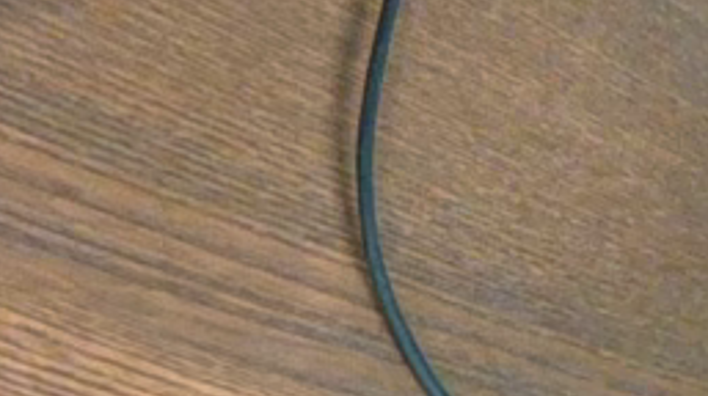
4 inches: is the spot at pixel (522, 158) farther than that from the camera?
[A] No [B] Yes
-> B
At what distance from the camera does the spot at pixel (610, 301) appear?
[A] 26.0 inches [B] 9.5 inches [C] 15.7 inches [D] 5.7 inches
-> B
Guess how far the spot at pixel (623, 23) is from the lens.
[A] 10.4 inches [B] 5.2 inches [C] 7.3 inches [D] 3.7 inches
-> A
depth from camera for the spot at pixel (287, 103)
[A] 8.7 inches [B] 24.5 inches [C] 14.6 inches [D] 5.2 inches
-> A
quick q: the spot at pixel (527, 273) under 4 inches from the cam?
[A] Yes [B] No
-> B
